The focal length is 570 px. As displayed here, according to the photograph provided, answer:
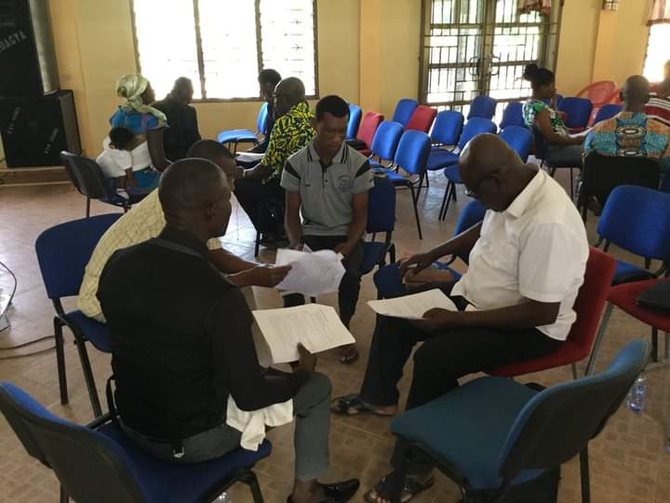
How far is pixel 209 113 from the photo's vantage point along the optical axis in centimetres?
735

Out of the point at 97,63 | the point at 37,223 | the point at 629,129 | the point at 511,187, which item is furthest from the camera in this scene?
the point at 97,63

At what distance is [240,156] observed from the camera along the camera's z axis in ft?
15.7

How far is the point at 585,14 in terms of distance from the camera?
8.57 m

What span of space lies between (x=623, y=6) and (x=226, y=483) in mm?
9604

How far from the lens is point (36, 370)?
289 cm

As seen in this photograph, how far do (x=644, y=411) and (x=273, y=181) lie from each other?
9.19 ft

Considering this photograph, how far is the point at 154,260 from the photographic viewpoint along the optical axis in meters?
1.33

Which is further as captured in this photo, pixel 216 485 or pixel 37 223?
pixel 37 223

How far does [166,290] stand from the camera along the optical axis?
4.26 feet

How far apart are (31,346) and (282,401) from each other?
2.25 meters

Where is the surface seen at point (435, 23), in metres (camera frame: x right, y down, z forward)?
(1.38, -3.10, 7.79)

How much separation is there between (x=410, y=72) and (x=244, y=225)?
404cm

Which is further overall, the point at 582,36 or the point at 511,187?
the point at 582,36

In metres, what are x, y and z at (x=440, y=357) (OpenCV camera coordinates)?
(0.36, 0.36, 1.95)

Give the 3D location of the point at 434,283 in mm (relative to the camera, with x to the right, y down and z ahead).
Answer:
(436, 141, 2510)

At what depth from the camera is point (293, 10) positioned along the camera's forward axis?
288 inches

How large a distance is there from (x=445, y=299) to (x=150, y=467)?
4.02 ft

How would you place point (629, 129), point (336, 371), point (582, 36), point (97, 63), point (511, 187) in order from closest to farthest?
point (511, 187) < point (336, 371) < point (629, 129) < point (97, 63) < point (582, 36)

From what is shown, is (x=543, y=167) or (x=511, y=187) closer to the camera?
(x=511, y=187)

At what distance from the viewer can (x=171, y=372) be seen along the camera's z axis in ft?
4.43

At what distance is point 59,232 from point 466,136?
398 centimetres

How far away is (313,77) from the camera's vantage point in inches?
300
